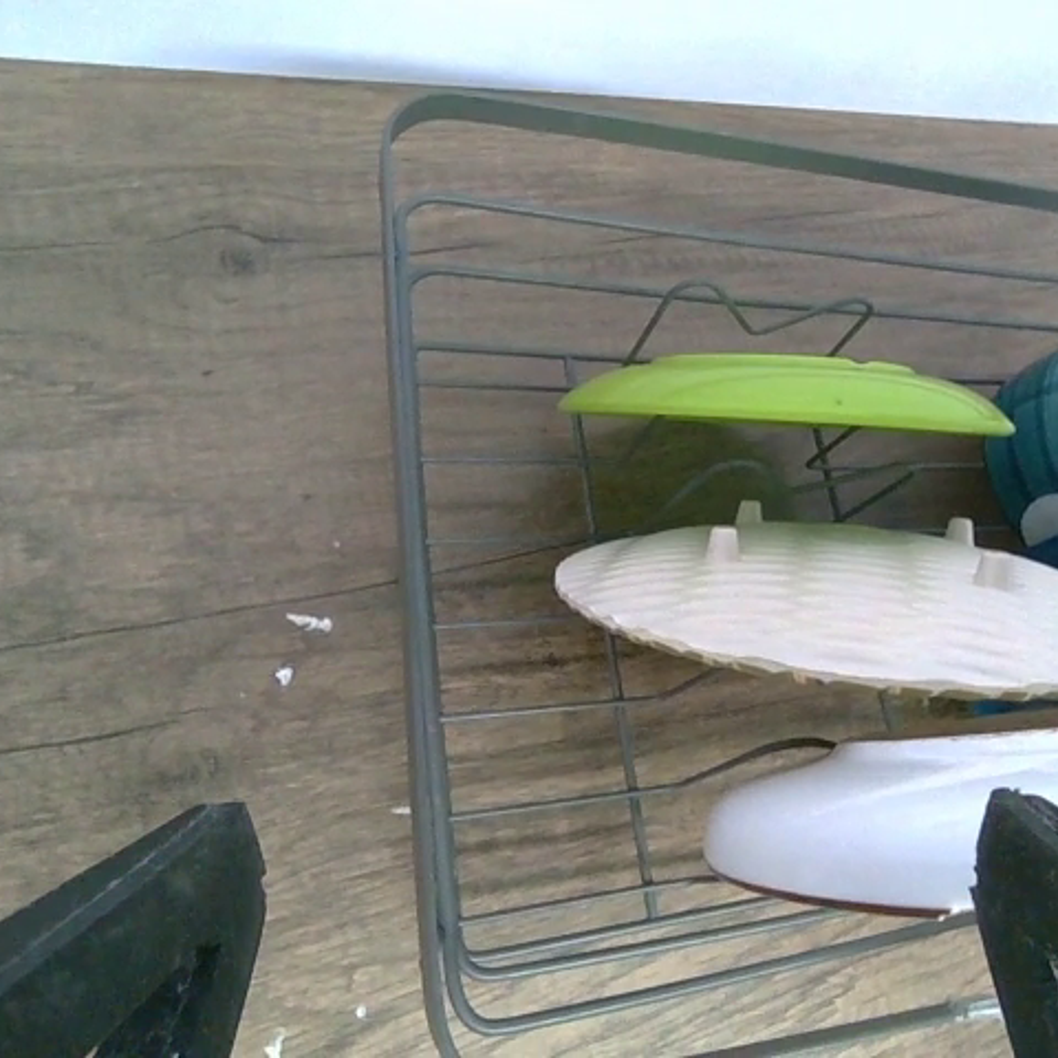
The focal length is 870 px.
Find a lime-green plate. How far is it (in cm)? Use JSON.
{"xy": [715, 386], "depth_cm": 23.9}
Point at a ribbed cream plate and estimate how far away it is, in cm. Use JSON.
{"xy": [832, 605], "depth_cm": 20.3}
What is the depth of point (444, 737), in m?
0.290
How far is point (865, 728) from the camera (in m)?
0.348
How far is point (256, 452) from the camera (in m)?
0.305
